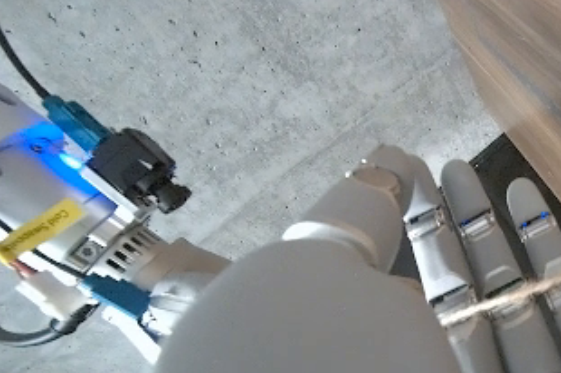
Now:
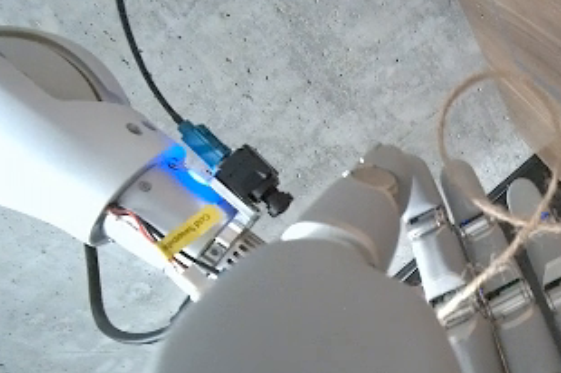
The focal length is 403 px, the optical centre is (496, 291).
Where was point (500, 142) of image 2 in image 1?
[468, 119]
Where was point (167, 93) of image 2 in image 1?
[101, 55]
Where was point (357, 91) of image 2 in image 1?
[316, 60]
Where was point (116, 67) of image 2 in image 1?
[42, 24]
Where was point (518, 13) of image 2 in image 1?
out of view
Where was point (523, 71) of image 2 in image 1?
[488, 48]
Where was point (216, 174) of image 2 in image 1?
moved
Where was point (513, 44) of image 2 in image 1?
[477, 19]
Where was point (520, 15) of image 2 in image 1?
out of view
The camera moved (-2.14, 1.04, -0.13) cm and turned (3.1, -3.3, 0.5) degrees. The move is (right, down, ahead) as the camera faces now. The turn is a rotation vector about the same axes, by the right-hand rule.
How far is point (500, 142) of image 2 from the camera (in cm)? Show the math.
In image 1: (468, 119)
Lens distortion: small, but non-square pixels can throw off triangulation
Depth ≈ 96.4 cm
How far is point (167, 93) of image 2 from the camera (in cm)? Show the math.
In image 1: (101, 55)
Lens distortion: small, but non-square pixels can throw off triangulation
Depth ≈ 67.3 cm
